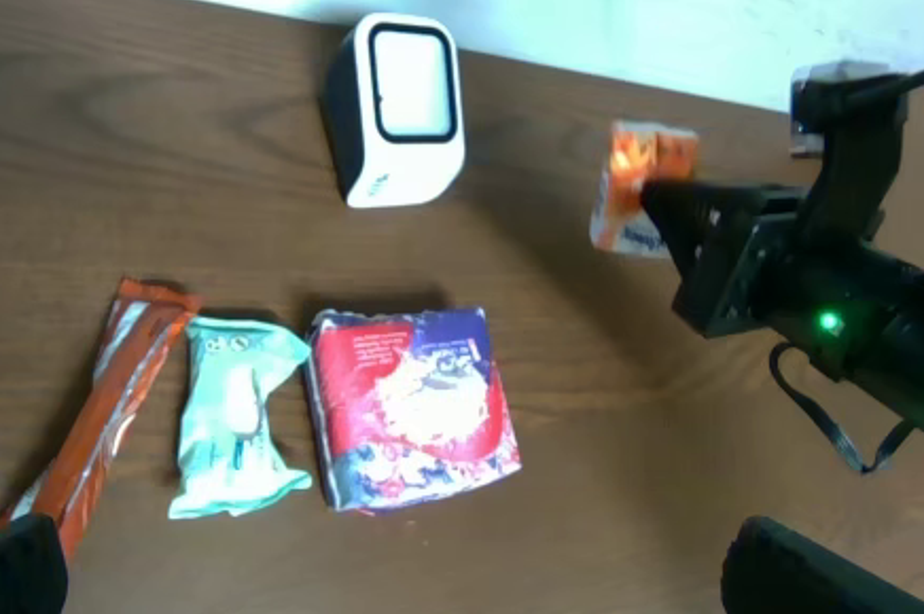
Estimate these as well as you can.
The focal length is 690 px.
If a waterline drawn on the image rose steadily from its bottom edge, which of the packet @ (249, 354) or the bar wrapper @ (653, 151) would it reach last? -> The bar wrapper
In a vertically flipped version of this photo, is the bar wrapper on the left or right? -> Right
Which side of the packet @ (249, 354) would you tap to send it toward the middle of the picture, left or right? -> Left
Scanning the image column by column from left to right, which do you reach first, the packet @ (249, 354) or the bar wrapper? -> The packet
